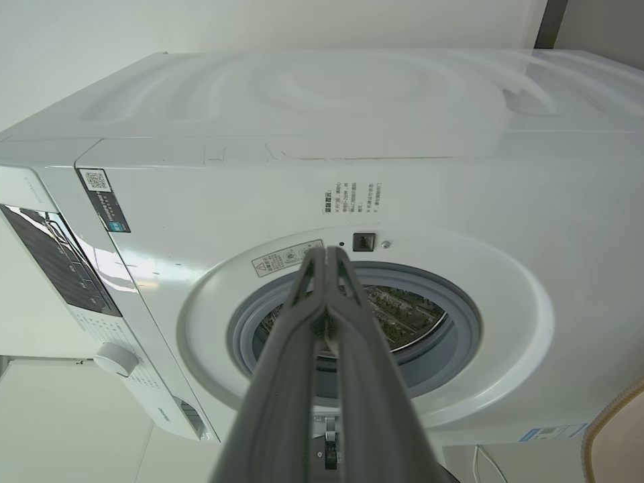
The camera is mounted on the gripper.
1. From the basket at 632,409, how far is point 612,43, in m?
Looks like 0.614 m.
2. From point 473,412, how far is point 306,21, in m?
Looks like 0.826 m.
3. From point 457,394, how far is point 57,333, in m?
Looks like 1.466 m.
